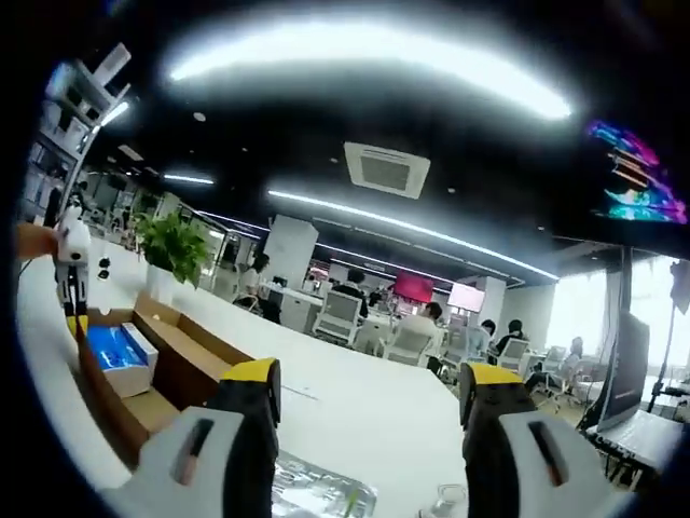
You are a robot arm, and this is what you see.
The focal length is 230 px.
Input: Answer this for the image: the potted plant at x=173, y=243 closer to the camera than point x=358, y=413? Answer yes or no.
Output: No
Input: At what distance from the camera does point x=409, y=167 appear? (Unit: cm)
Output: Roughly 236.0 centimeters
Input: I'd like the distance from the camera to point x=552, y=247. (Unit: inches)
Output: Roughly 115.4 inches
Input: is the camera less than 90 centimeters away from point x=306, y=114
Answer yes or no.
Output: No
